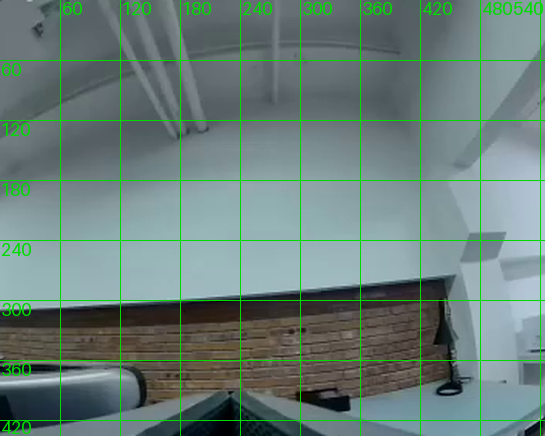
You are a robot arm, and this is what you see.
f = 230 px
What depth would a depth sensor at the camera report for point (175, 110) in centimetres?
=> 169.5
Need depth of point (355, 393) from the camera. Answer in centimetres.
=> 112.4
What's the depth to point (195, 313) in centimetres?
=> 131.4
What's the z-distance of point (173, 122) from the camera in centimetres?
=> 178.5
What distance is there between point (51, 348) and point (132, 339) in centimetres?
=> 77.6
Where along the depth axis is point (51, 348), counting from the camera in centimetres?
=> 109.2
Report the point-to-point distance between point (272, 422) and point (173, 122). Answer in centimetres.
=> 207.4
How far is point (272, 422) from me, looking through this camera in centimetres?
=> 6.1
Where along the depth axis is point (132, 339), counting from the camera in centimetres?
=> 119.9
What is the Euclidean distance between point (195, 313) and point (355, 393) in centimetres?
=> 111.7
